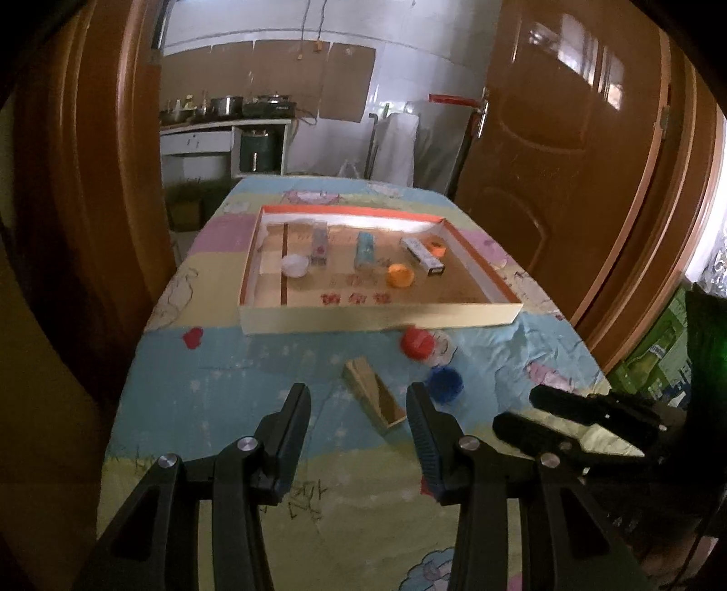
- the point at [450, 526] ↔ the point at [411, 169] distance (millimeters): 1621
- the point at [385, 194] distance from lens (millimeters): 598
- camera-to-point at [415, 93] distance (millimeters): 1644
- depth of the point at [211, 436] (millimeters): 159
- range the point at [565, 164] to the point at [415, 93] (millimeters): 1753
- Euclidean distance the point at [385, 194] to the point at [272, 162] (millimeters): 1315
